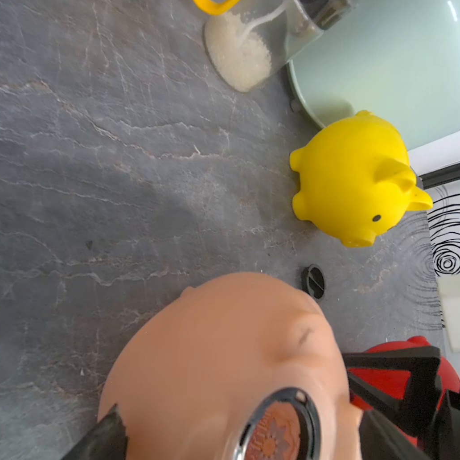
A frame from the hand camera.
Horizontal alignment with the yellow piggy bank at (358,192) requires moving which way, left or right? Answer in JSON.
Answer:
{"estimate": "right"}
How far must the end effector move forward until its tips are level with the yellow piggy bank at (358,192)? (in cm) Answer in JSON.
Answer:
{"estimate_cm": 19.3}
